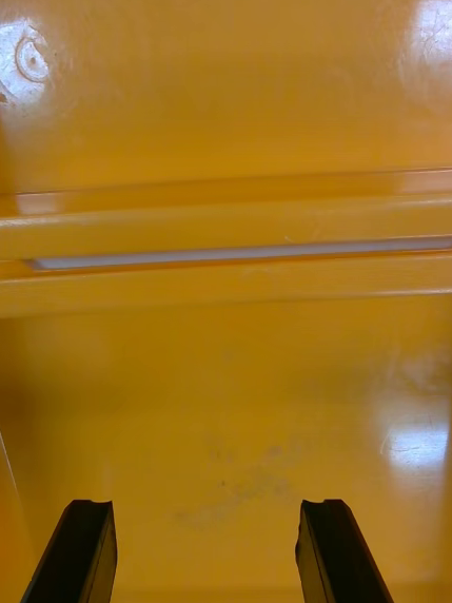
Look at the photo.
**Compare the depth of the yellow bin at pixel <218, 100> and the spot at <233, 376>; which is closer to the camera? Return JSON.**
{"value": "yellow bin at pixel <218, 100>"}

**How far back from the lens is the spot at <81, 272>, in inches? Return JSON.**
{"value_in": 5.7}

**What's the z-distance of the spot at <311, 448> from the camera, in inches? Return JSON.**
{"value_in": 9.7}

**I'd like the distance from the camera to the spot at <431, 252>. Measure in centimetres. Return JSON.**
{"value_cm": 14.6}

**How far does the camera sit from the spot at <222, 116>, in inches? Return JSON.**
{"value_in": 7.5}

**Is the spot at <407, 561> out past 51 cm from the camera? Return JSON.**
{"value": false}

